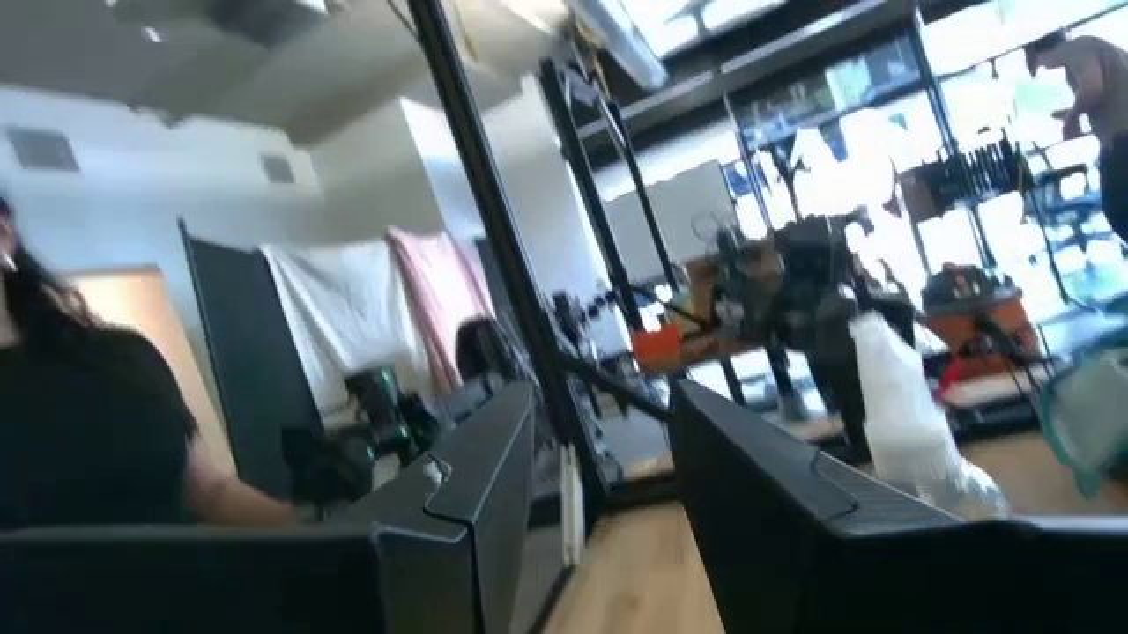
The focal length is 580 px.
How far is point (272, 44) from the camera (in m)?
3.276
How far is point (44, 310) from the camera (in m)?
0.682
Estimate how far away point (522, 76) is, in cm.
408.0
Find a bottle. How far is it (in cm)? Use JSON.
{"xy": [922, 465], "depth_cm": 23.7}
